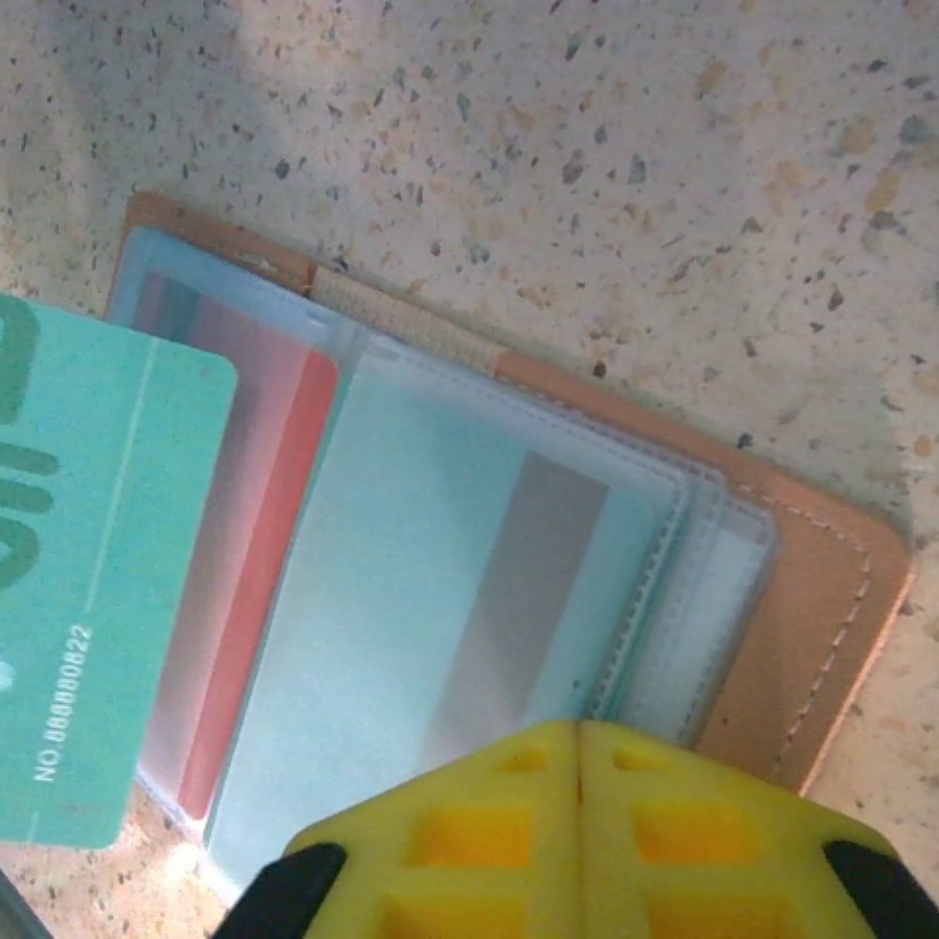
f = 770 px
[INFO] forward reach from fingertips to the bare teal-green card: 2.9 cm
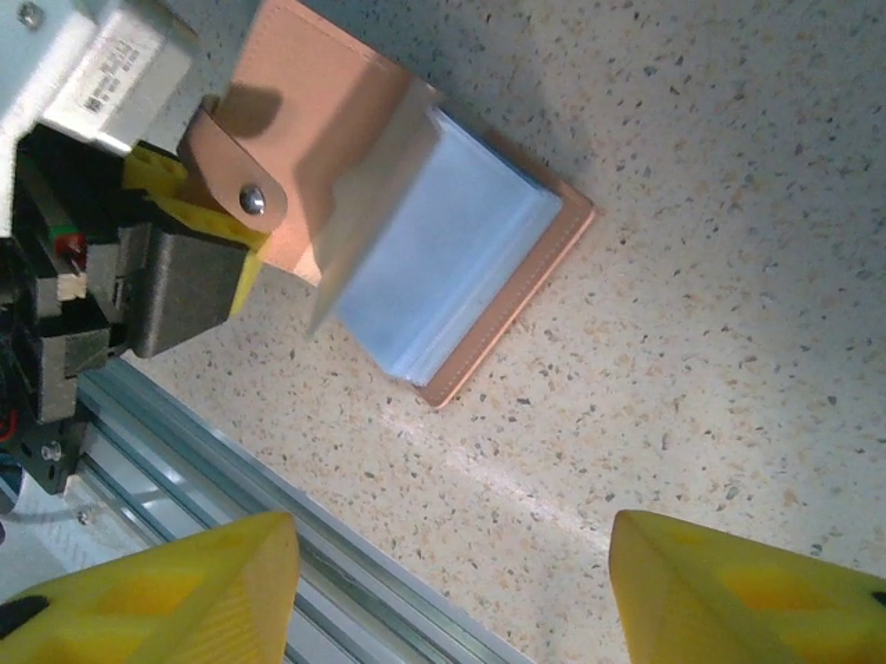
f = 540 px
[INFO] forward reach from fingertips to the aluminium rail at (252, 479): 16.2 cm
